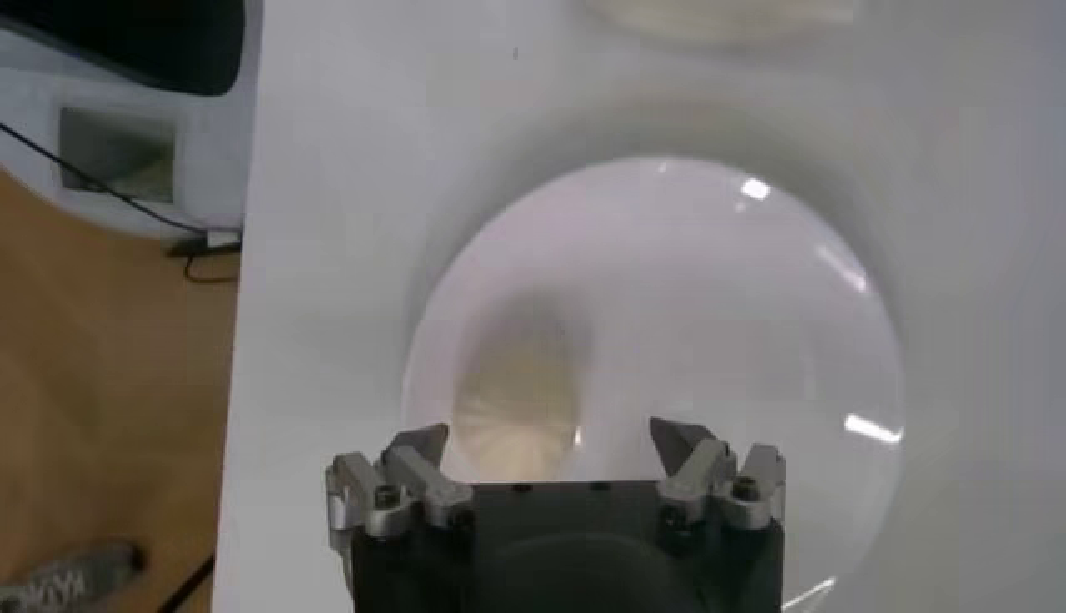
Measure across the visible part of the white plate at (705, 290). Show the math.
Actual size ≈ 30.6 cm
Edges: (468, 245), (898, 454)
Size in the image = √((898 - 468)² + (454 - 245)²) = 478 px
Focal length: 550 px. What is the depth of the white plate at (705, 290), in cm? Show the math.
Depth = focal length · actual size / size in the image = 550 · 30.6 / 478 = 35.2 cm
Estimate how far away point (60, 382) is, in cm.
105.3
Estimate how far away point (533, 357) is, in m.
0.351
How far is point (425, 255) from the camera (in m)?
0.352
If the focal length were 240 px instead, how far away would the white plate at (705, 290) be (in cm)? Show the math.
Depth = focal length · actual size / size in the image = 240 · 30.6 / 478 = 15.4 cm
